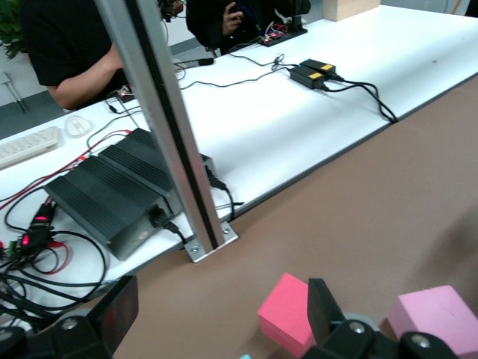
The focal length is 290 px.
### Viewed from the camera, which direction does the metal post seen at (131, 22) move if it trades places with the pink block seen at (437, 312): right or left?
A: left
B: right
B: right

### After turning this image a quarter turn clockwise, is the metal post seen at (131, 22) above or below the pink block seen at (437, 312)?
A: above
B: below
A: above

